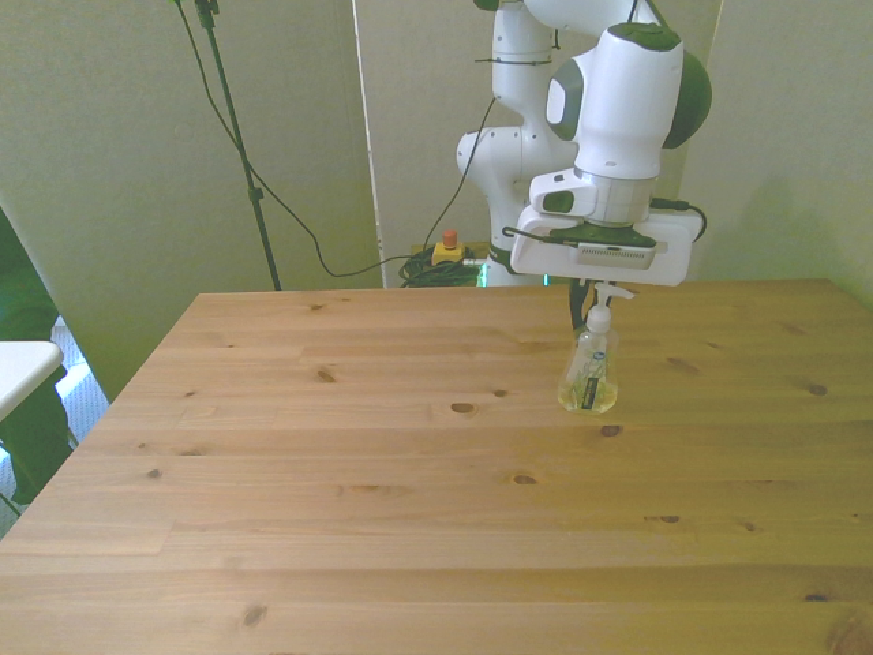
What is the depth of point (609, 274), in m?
0.604
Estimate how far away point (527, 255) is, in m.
0.604
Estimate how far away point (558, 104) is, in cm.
56.5
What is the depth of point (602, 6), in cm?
66.7
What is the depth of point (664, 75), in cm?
47.8
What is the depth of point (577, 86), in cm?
54.0
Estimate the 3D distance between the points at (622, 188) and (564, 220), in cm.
6.7
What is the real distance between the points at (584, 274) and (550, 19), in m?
0.358
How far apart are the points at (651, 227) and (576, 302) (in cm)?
11.8
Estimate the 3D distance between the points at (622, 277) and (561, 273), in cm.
6.8
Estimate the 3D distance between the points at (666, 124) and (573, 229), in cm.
13.2
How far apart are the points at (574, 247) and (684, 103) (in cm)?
18.8
